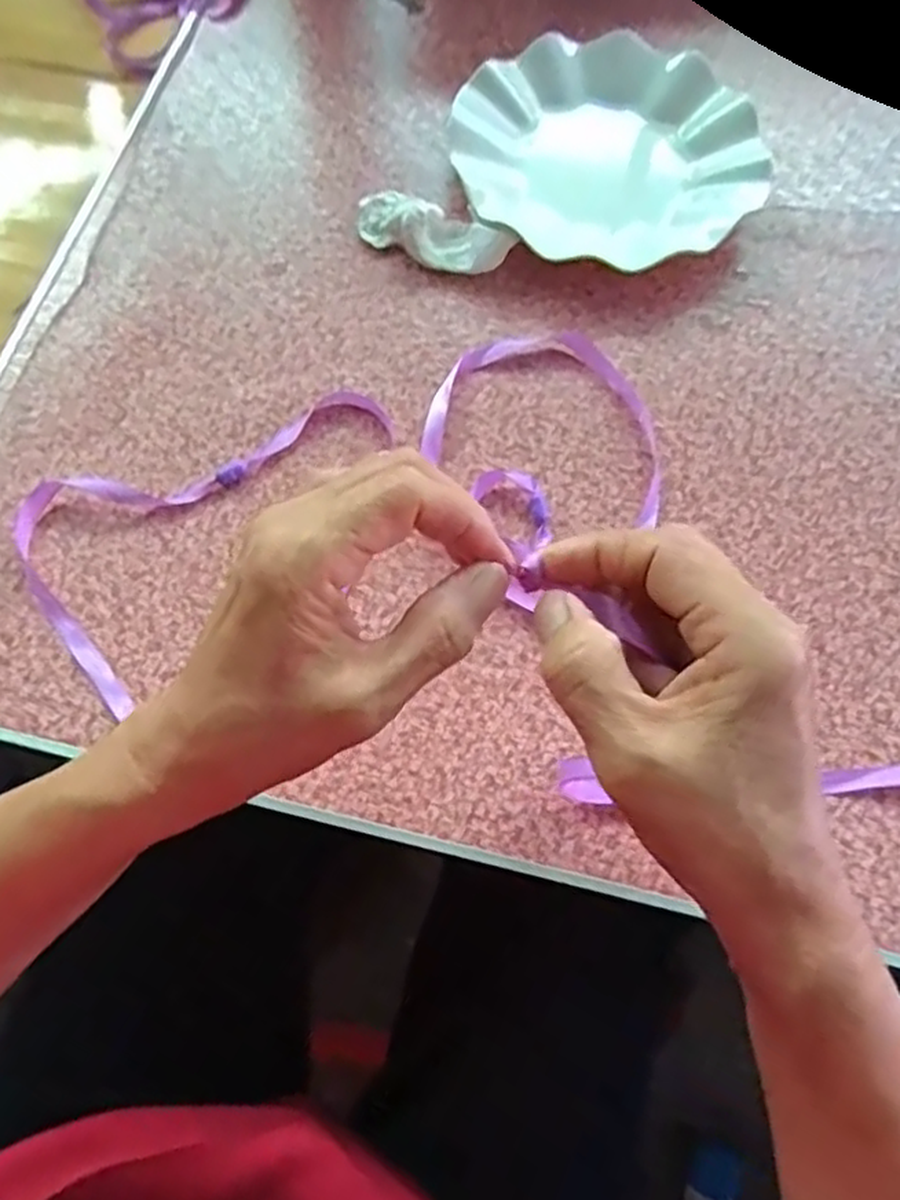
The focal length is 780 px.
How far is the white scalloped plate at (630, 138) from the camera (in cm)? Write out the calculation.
Opposite edges: (449, 155), (771, 155)
True size ≈ 19.5 cm
Size in the image = 771 - 449 = 322 px
Depth = focal length · true size / size in the image = 780 · 19.5 / 322 = 47.2 cm
